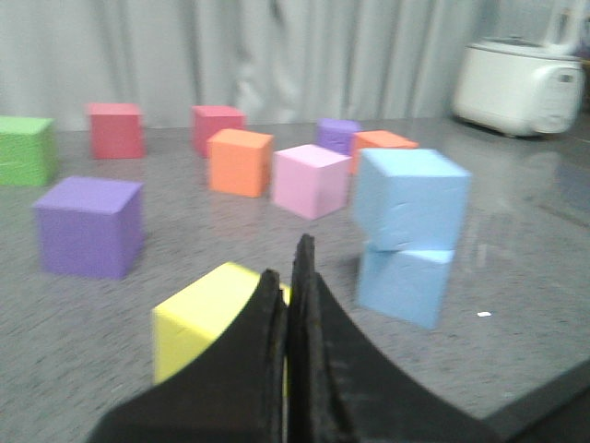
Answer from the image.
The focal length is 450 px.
Query: How far off is the surface at (535, 391) from the surface at (245, 165)?
[A] 35 centimetres
[B] 72 centimetres
[C] 8 centimetres
[D] 17 centimetres
Result: A
Query: which is deeper the surface at (43, 153) or the surface at (378, 103)
[A] the surface at (43, 153)
[B] the surface at (378, 103)
Result: B
Query: Between the surface at (245, 165) and the surface at (91, 206), which is nearer the lens?
[A] the surface at (91, 206)
[B] the surface at (245, 165)
Result: A
Query: Say how far the surface at (378, 103) is from the surface at (147, 130).
[A] 97 centimetres
[B] 51 centimetres
Result: B
Query: What distance is the surface at (134, 280) from the camera at?
[A] 77 centimetres
[B] 36 centimetres
[C] 17 centimetres
Result: B
Query: the depth at the surface at (147, 130)?
[A] 43 centimetres
[B] 74 centimetres
Result: B
Query: Please report the distance between the lens and the surface at (535, 391).
[A] 48 centimetres
[B] 30 centimetres
Result: B
